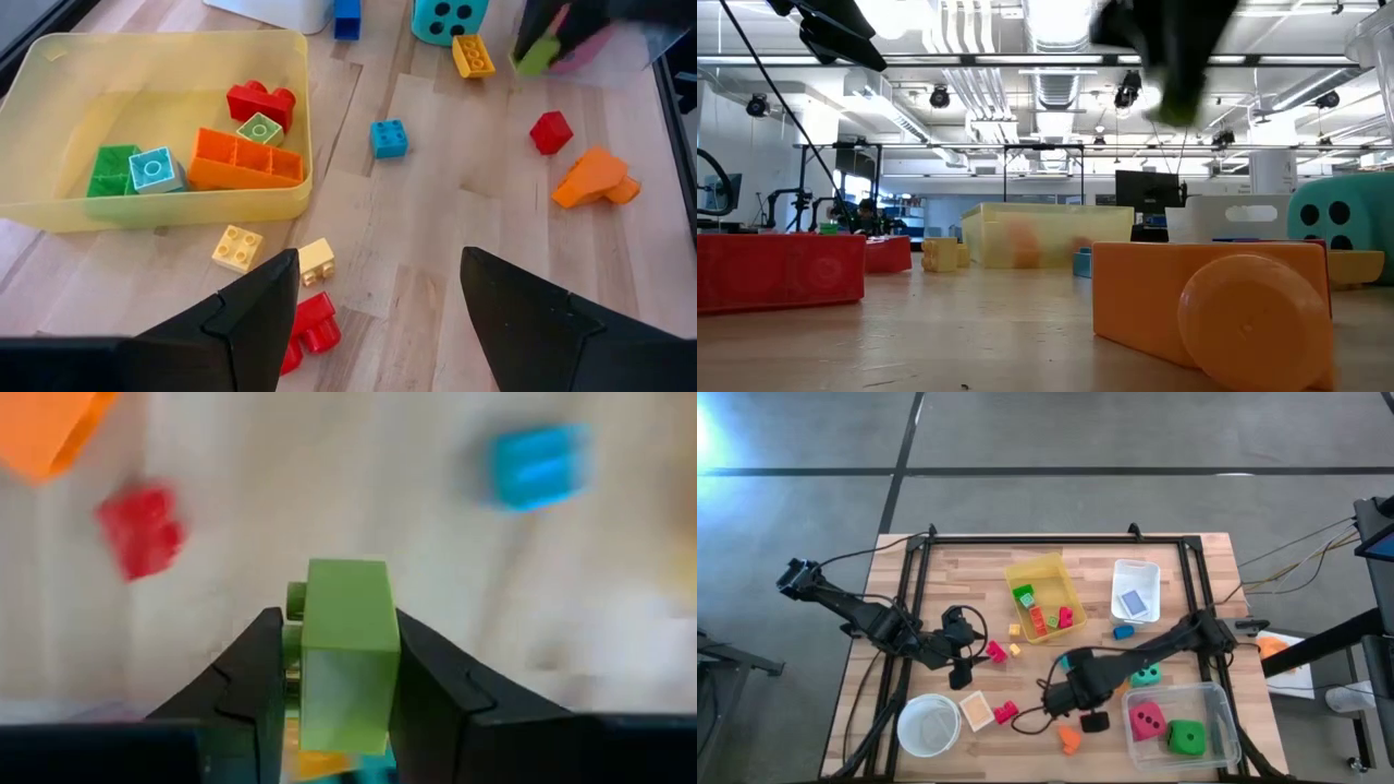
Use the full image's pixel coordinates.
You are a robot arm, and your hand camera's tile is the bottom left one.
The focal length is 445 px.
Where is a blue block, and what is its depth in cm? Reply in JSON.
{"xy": [538, 461], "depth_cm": 19.0}
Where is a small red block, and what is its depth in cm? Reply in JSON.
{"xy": [141, 530], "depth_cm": 17.3}
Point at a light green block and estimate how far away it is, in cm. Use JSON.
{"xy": [348, 642], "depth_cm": 8.6}
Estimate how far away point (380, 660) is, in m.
0.086
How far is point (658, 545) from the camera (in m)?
0.234
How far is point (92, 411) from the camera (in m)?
0.165
